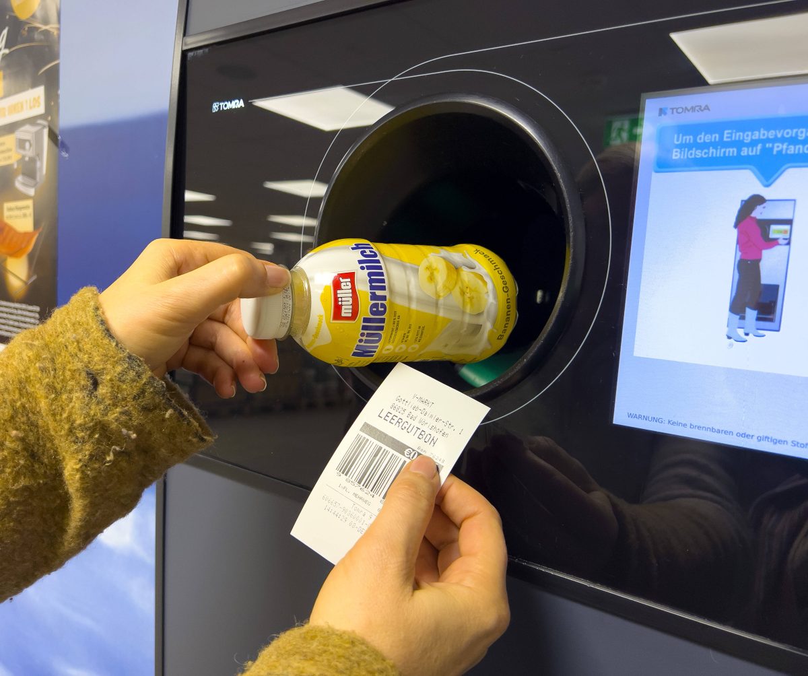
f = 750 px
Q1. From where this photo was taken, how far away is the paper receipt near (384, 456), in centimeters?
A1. 41.9 centimeters.

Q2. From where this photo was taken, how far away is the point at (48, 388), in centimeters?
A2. 39.4 centimeters.

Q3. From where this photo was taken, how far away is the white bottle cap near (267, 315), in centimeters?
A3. 38.7 centimeters.

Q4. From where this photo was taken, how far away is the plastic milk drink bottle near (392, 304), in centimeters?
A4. 40.8 centimeters.

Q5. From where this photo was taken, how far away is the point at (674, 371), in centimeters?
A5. 37.3 centimeters.

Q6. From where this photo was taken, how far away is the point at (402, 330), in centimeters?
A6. 41.7 centimeters.

